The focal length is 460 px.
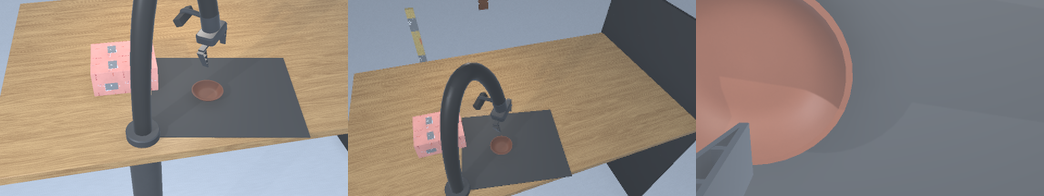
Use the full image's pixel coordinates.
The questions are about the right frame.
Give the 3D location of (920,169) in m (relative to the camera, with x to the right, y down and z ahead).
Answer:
(0.029, 0.041, 0.265)

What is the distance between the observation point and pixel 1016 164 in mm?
274

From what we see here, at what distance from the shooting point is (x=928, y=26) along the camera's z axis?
0.736ft

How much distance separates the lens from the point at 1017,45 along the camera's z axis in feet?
0.775

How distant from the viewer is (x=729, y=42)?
0.209 metres

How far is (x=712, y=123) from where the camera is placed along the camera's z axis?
0.222m

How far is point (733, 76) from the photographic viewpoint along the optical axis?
0.217m

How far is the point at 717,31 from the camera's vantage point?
8.11 inches

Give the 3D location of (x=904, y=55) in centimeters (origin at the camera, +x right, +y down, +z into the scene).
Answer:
(1.7, -2.1, 23.0)

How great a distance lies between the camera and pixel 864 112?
24.2 cm
